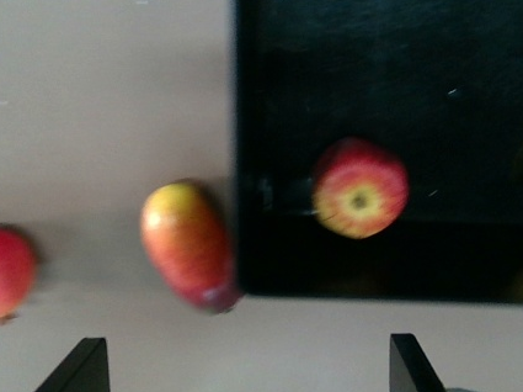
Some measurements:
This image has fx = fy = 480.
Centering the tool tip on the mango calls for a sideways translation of 0.064 m left.
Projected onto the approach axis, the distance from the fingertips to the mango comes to 0.209 m.
